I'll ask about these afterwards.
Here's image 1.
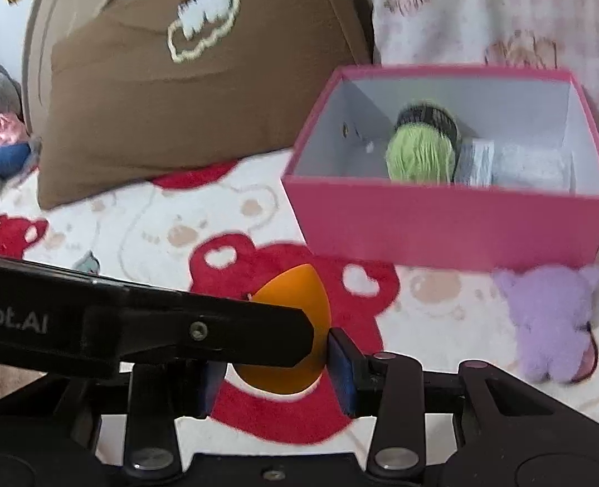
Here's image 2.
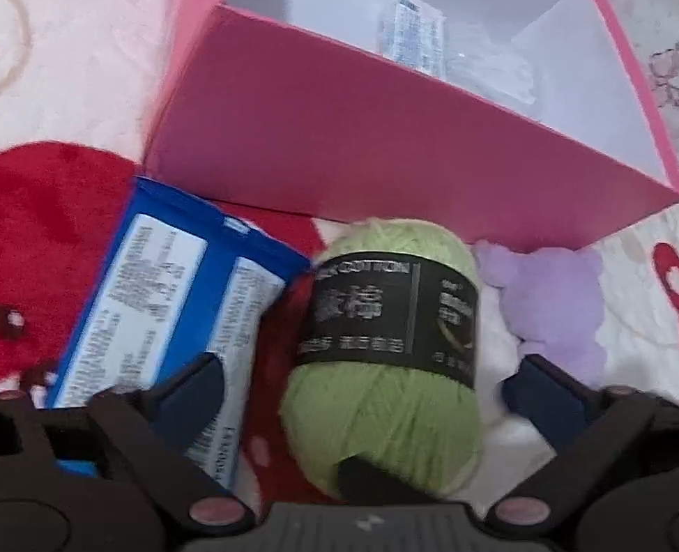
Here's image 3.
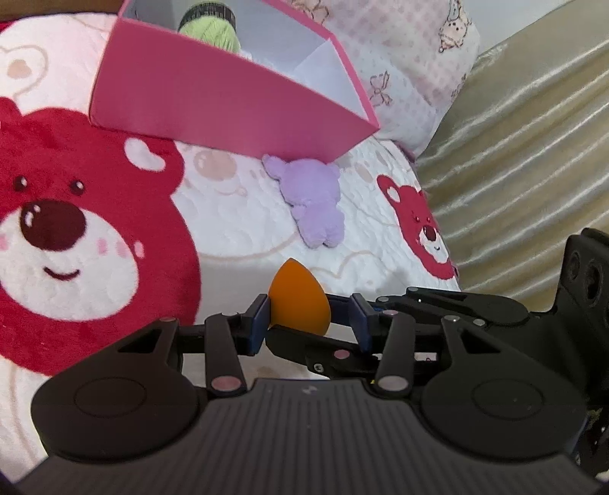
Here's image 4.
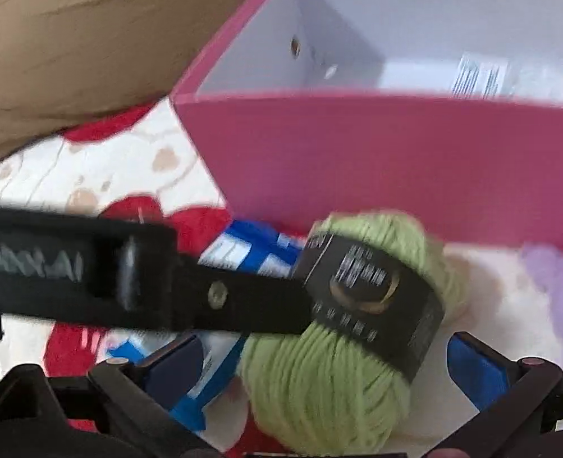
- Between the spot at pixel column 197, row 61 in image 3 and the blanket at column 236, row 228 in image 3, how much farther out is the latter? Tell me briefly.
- Looks like 8.8 cm.
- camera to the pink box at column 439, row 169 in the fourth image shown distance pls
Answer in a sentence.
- It's roughly 18.9 cm from the lens.
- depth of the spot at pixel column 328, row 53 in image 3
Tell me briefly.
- Estimated at 36.2 cm.
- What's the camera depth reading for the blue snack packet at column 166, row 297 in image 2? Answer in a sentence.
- I'd estimate 18.9 cm.
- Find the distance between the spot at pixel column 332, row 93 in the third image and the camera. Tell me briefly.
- Close to 35.5 cm.
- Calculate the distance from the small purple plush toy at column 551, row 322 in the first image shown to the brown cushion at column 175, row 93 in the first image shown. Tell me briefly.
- Best guess: 54.8 cm.
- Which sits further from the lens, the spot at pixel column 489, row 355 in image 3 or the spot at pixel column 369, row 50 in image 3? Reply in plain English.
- The spot at pixel column 369, row 50 in image 3, by depth.
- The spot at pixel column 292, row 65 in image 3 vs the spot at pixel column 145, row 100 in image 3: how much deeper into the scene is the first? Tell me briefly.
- Estimated 22.5 cm.
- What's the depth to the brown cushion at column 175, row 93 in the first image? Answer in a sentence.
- Its depth is about 55.9 cm.
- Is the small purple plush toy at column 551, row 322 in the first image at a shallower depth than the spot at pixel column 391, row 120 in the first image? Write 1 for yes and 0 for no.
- 1
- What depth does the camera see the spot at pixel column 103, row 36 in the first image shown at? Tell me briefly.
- About 62.9 cm.
